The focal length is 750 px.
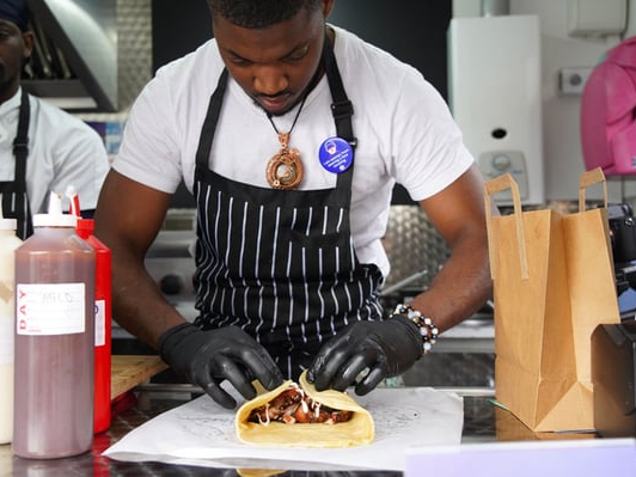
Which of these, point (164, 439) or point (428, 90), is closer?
point (164, 439)

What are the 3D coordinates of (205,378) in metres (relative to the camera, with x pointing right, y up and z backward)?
(-0.19, -0.24, -1.26)

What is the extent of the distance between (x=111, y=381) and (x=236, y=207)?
0.56 meters

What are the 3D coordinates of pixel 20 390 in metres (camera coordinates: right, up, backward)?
(-0.39, -0.20, -0.97)

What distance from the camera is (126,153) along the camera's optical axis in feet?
5.79

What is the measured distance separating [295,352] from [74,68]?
199 centimetres

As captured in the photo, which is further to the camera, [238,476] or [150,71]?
[150,71]

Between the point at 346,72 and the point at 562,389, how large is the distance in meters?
0.90

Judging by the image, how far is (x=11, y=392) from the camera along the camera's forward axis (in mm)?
1045

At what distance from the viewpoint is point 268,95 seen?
4.92ft

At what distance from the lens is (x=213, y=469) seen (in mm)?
986

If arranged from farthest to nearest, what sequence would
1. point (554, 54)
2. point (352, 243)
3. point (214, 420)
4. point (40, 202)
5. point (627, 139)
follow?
point (554, 54)
point (627, 139)
point (40, 202)
point (352, 243)
point (214, 420)

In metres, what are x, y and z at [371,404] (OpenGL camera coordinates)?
(0.10, -0.30, -1.36)

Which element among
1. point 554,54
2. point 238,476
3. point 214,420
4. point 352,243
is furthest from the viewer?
point 554,54

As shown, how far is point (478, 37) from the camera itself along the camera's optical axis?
3.51 meters

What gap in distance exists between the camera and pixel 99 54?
328 cm

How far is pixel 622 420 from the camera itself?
3.33 feet

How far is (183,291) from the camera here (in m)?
3.35

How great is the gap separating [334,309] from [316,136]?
390 millimetres

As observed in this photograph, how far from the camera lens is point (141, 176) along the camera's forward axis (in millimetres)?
1737

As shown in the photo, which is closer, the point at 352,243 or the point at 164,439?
the point at 164,439

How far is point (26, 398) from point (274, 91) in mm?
769

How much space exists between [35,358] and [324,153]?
2.85 feet
